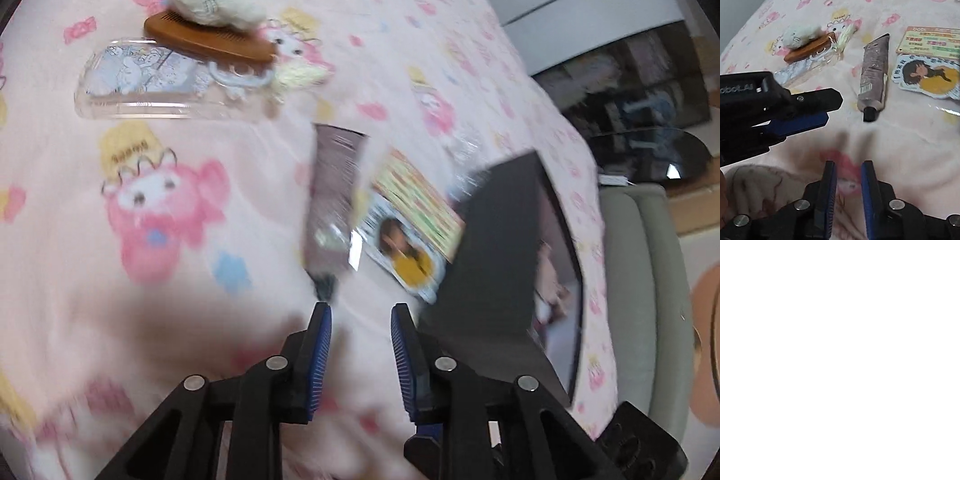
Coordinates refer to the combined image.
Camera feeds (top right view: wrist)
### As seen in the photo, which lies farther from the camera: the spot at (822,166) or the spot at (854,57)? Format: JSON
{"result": "spot at (854,57)"}

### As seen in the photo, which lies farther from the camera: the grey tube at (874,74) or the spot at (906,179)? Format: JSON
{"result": "grey tube at (874,74)"}

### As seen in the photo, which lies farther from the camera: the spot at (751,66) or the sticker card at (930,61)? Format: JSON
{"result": "spot at (751,66)"}

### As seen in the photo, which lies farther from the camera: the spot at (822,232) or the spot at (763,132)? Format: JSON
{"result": "spot at (763,132)"}

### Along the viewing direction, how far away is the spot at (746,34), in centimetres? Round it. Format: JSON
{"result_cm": 61}

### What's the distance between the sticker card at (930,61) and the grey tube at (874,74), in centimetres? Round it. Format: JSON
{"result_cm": 7}

